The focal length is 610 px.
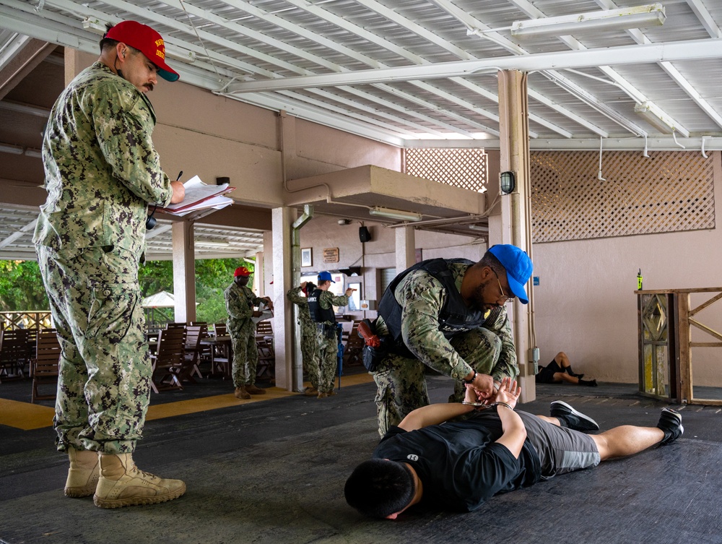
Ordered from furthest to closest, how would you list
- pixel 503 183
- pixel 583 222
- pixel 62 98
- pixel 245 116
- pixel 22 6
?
1. pixel 583 222
2. pixel 245 116
3. pixel 503 183
4. pixel 22 6
5. pixel 62 98

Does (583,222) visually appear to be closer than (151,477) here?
No

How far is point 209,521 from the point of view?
2.83 metres

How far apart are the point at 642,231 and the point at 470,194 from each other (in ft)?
8.36

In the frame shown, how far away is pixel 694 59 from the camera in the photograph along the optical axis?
576cm

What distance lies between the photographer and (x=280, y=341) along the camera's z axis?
854 centimetres

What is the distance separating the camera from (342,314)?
13609 millimetres

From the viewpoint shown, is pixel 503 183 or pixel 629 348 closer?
pixel 503 183

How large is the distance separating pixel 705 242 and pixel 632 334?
1647mm

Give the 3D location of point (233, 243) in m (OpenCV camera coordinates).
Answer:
(-3.89, -0.88, 18.72)

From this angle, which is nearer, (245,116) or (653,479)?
(653,479)

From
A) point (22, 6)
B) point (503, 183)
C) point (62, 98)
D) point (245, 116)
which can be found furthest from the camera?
point (245, 116)

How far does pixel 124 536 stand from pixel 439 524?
4.46 feet

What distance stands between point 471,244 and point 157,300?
38.0ft

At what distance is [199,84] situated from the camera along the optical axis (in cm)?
732

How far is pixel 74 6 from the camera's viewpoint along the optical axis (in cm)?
551

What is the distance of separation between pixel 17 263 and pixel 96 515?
3098 cm

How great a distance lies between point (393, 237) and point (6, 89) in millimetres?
7599

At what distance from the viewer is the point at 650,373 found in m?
7.46

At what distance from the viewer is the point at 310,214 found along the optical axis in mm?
8281

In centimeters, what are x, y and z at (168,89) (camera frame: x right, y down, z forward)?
(-223, -211, 710)

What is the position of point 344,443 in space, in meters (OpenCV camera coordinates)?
(-0.13, 1.32, 4.73)

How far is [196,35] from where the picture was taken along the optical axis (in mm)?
6086
